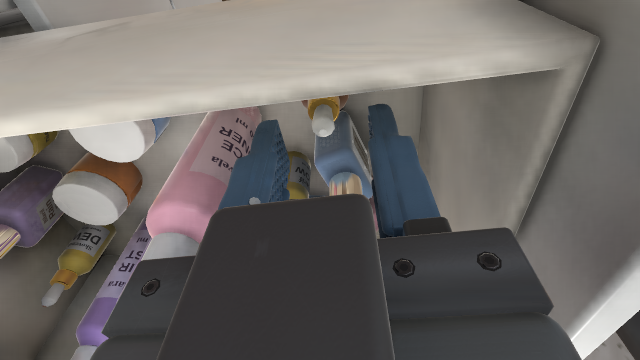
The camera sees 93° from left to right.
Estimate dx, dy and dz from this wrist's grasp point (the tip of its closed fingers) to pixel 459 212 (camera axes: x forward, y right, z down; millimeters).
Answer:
(28, 81, 42)

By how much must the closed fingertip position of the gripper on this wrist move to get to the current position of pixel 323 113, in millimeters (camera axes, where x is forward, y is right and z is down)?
(1, -1, -12)

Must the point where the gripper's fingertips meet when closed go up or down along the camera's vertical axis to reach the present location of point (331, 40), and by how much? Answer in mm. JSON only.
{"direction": "up", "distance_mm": 28}

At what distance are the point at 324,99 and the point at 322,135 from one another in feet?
0.076

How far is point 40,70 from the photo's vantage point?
0.453ft

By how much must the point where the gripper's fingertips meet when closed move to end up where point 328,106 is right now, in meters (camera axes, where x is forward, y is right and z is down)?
(0.010, 0.001, -0.018)

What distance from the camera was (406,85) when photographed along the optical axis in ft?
0.298

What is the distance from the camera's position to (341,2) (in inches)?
6.11

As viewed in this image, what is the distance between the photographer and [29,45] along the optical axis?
188 mm

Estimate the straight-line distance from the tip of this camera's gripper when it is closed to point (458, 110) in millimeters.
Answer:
77

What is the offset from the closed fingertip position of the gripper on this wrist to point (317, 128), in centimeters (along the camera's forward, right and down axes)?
(-0.2, -0.5, -0.4)

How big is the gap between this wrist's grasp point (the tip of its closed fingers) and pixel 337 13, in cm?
5.6

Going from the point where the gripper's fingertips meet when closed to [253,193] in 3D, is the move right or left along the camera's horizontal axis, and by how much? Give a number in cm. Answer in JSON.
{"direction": "left", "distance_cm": 2.7}

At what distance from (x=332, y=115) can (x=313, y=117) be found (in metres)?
0.010

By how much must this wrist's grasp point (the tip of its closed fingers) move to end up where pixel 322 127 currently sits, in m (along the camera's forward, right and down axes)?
(-0.003, -0.002, -0.004)

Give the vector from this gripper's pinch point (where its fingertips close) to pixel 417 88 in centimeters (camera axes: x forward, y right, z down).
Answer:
(8.3, 7.3, -4.9)

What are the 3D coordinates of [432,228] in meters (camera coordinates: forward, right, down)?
(0.084, 0.031, 0.013)

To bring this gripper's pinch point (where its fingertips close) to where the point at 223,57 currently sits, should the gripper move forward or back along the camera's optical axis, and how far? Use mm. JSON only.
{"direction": "back", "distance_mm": 43}

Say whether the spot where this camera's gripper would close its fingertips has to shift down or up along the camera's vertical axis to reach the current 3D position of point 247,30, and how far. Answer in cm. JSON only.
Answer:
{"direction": "up", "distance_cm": 4.6}
